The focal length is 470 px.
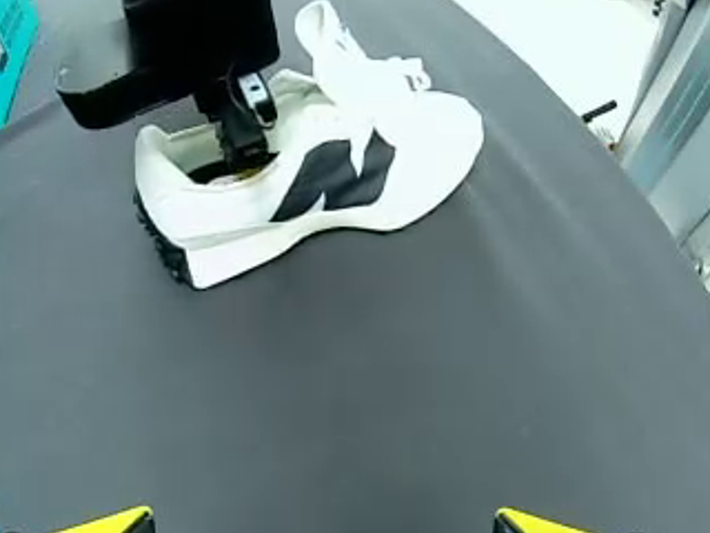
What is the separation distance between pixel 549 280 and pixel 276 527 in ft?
0.916

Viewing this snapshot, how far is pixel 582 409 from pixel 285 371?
0.716 ft

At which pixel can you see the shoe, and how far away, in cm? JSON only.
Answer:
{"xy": [331, 174], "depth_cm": 31.7}

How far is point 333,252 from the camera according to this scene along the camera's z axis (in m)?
0.363

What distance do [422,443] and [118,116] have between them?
0.858 feet

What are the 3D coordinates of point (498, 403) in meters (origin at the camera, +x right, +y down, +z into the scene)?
(0.100, 0.092, 0.304)

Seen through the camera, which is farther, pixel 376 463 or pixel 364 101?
pixel 364 101

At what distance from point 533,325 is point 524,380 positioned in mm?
47

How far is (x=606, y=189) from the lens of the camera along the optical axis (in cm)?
43.3

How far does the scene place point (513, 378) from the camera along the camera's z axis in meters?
0.315

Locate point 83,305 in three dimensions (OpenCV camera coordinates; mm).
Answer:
(-213, 24, 325)

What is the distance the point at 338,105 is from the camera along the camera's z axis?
12.11 inches

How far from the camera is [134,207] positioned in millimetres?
380

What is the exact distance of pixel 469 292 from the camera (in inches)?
13.83

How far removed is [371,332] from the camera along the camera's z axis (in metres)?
0.328

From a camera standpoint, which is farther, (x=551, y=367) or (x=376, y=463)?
(x=551, y=367)

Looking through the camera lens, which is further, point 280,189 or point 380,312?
point 380,312

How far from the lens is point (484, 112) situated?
1.570 ft
